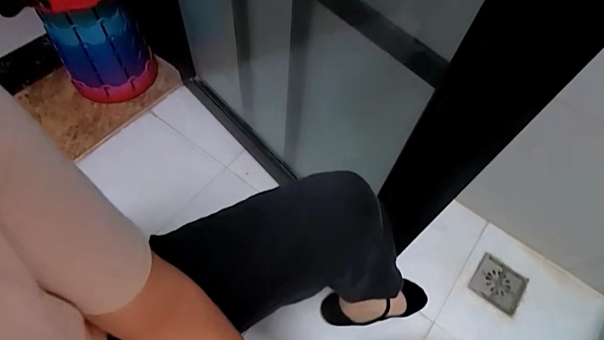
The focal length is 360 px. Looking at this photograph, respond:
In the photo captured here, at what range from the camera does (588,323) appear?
2.562 feet

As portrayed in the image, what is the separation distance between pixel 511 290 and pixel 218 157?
2.522 ft

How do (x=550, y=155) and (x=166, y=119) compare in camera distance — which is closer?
(x=550, y=155)

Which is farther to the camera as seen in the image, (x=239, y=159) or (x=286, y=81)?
(x=239, y=159)

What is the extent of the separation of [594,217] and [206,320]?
75.5 cm

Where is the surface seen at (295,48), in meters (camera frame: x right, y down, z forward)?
(-0.011, -0.214, 0.639)

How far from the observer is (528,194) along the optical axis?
2.436 ft

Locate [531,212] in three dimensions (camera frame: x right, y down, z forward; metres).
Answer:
(0.484, 0.090, 0.764)

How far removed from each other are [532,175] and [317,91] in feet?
1.513

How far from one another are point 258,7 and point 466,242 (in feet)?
2.271

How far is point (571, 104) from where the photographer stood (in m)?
0.594

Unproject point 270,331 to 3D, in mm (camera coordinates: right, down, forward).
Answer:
(-68, 354, 792)

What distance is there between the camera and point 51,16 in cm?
75.2

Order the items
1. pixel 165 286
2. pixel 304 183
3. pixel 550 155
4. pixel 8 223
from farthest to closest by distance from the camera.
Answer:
1. pixel 550 155
2. pixel 304 183
3. pixel 165 286
4. pixel 8 223

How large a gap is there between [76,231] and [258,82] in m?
0.621

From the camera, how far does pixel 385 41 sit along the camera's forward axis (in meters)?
0.381

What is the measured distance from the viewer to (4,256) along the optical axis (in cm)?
18.1

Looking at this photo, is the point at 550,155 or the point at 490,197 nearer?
the point at 550,155

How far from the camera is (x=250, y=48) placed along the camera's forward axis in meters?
0.718

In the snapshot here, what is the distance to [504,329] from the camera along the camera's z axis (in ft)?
2.543

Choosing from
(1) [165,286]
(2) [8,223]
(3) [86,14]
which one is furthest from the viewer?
(3) [86,14]

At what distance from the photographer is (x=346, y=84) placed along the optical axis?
737 millimetres

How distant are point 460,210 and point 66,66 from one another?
1030mm
